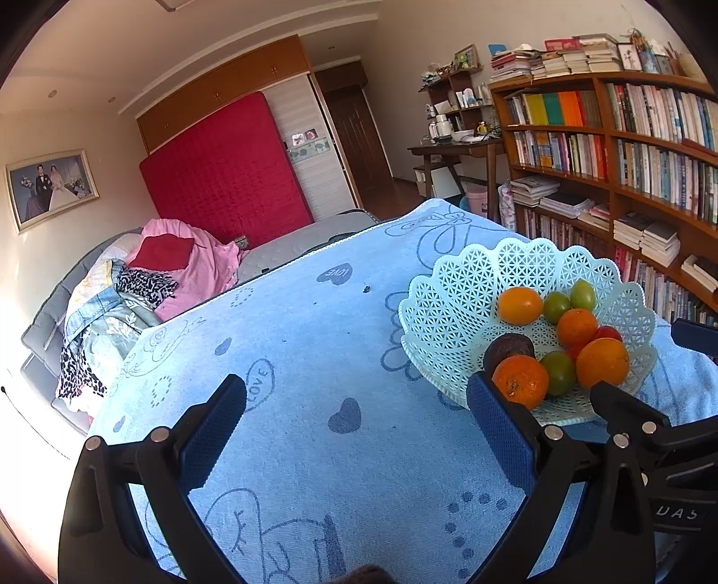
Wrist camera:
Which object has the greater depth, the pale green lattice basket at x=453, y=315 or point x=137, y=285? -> Point x=137, y=285
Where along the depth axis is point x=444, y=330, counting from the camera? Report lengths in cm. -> 23.5 cm
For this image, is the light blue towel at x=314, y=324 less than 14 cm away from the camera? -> No
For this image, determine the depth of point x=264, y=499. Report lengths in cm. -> 17.1 cm
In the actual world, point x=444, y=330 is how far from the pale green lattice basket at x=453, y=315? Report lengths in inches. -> 0.9 in
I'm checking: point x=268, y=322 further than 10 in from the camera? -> Yes
